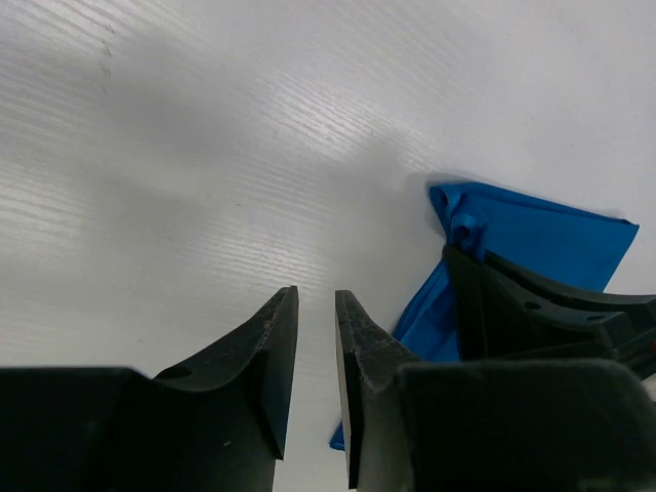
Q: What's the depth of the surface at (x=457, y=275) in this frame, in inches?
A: 10.4 inches
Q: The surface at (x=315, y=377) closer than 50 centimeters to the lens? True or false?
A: true
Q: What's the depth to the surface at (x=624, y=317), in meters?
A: 0.187 meters
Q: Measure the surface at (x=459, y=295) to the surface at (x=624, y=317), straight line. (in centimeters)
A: 9.4 centimeters
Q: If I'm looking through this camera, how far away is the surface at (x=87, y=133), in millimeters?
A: 172 millimeters
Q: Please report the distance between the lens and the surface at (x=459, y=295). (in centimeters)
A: 26.4 centimeters
